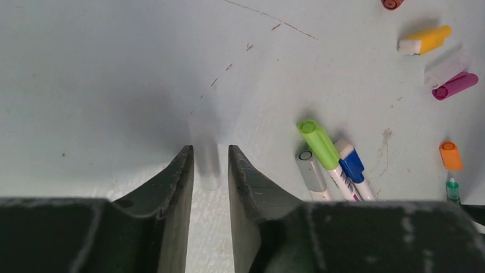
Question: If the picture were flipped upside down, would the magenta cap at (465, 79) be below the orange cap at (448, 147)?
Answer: yes

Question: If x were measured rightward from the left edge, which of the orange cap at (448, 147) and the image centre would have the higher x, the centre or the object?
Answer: the object

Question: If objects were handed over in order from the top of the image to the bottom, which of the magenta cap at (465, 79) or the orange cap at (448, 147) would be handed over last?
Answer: the orange cap

